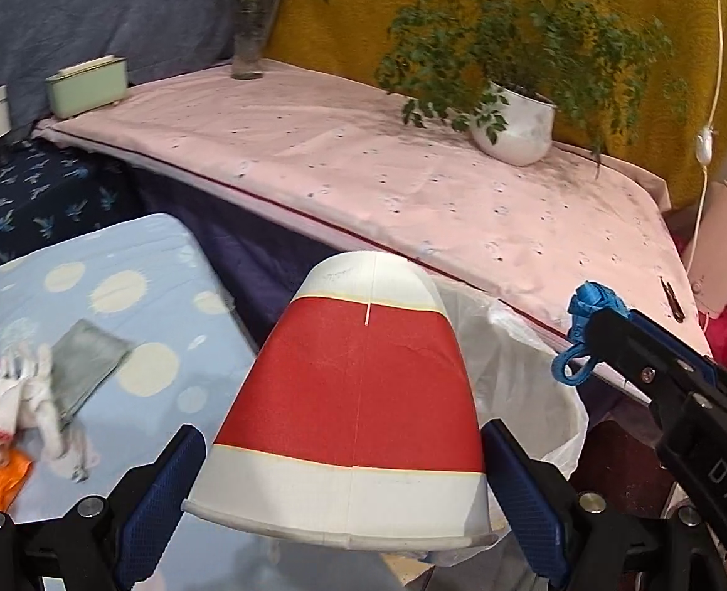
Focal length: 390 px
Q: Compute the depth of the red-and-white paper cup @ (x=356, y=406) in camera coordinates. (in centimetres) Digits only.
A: 9.7
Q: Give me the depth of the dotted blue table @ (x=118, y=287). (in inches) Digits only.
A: 12.8
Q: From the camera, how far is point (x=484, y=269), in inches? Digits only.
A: 14.6
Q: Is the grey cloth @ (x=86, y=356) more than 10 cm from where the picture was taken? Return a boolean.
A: true
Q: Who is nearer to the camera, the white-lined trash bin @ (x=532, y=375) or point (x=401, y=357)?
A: point (x=401, y=357)
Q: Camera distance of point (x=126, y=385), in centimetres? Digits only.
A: 25.1
